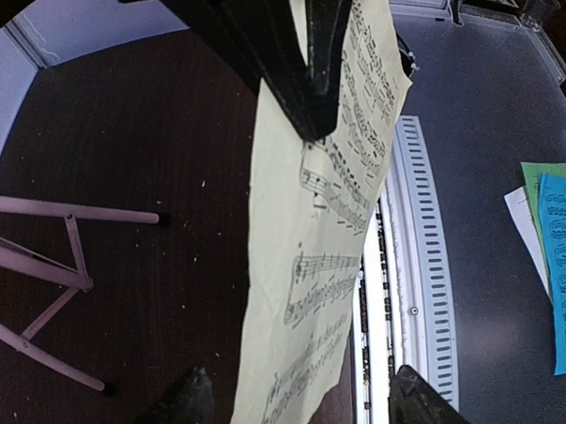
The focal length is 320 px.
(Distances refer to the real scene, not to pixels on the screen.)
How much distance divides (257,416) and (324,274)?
0.220 feet

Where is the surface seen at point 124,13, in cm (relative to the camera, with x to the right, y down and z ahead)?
(-35.9, -44.4, 55.4)

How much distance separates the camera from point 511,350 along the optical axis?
0.995 feet

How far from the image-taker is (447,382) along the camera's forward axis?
0.302 m

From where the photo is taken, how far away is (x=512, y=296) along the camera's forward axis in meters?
0.328

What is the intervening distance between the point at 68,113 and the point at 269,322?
0.641 meters

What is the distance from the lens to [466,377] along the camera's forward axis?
300 millimetres

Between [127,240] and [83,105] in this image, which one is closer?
[127,240]

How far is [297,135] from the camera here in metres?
0.103

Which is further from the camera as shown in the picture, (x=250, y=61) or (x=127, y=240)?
(x=127, y=240)

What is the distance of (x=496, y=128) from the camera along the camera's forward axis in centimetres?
41.9

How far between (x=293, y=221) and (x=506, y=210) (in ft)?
1.349

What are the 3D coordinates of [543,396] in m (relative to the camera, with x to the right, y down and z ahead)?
(0.347, 0.247, 0.271)

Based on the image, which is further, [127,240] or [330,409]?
[127,240]

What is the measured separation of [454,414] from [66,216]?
1.044 feet

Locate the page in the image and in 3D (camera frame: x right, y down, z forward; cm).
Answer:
[313,266], at (1.2, 2.1, 12.1)

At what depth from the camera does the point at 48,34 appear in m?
0.556

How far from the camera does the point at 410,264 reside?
359 millimetres
